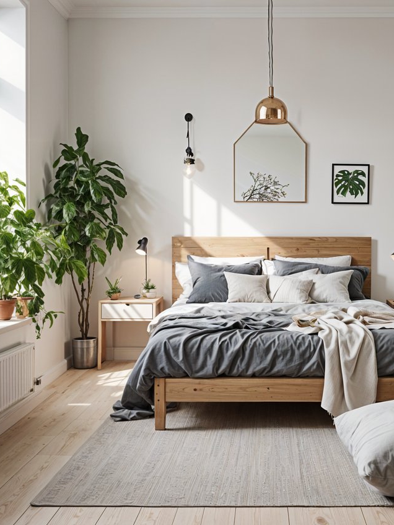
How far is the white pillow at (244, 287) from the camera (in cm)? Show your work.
Opposite edges: (224, 273), (270, 301)
Actual span: about 44.9 cm
Apparent span = sqrt((270 - 224)^2 + (301 - 273)^2) = 54 px
Focal length: about 600 px
Depth = focal length * actual span / apparent span = 600 * 44.9 / 54 = 498.9 cm
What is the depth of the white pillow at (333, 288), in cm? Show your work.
Opposite edges: (309, 294), (349, 294)
Actual span: about 33.0 cm
Apparent span = 349 - 309 = 40 px
Depth = focal length * actual span / apparent span = 600 * 33.0 / 40 = 495.0 cm
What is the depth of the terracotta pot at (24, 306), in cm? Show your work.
Opposite edges: (24, 296), (24, 318)
Actual span: about 14.6 cm
Apparent span = 318 - 296 = 22 px
Depth = focal length * actual span / apparent span = 600 * 14.6 / 22 = 398.2 cm
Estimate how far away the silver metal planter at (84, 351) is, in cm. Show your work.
Opposite edges: (87, 337), (87, 369)
Actual span: about 27.7 cm
Apparent span = 369 - 337 = 32 px
Depth = focal length * actual span / apparent span = 600 * 27.7 / 32 = 519.4 cm
